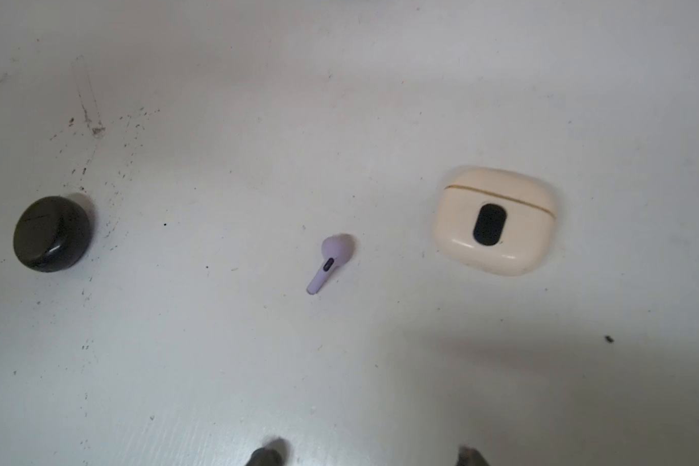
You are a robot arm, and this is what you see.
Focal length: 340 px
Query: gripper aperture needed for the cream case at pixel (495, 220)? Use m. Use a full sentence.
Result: The breadth of the cream case at pixel (495, 220) is about 0.05m.
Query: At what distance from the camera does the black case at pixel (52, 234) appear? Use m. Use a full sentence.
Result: The black case at pixel (52, 234) is at a depth of 0.22m.
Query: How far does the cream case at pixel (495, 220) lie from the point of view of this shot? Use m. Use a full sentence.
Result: The depth of the cream case at pixel (495, 220) is 0.16m.
